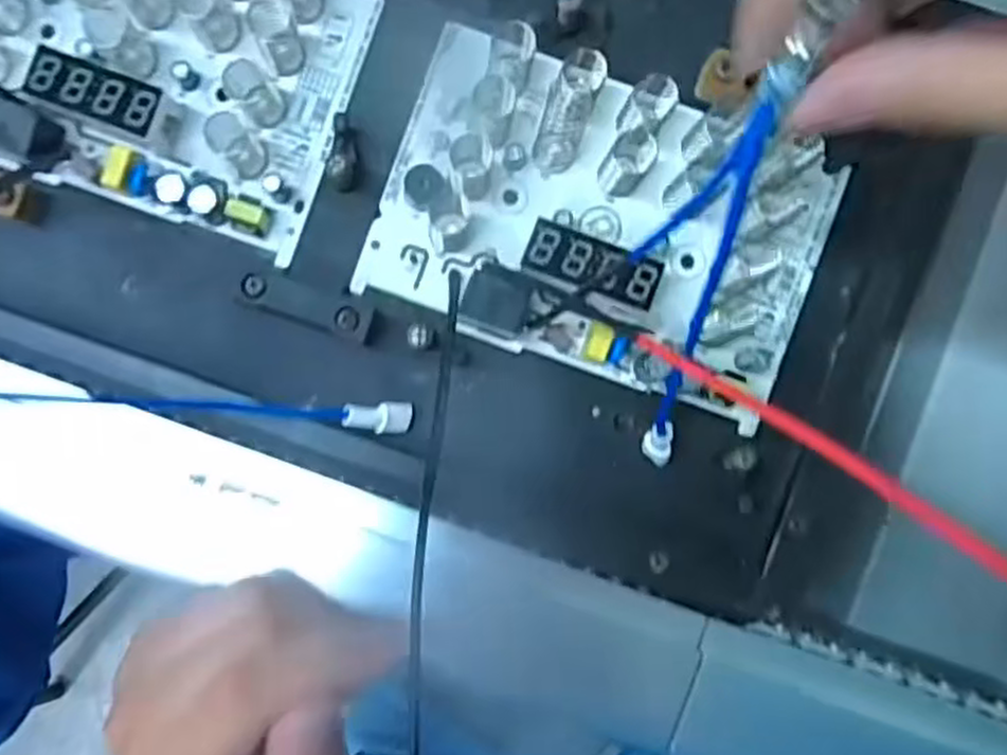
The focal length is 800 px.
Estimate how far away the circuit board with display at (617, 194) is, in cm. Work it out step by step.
Endpoints: (399, 142), (807, 296)
True span: about 13.4 cm
Apparent span = sqrt((807 - 399)^2 + (296 - 142)^2) = 436 px
Depth = focal length * true span / apparent span = 800 * 13.4 / 436 = 24.6 cm
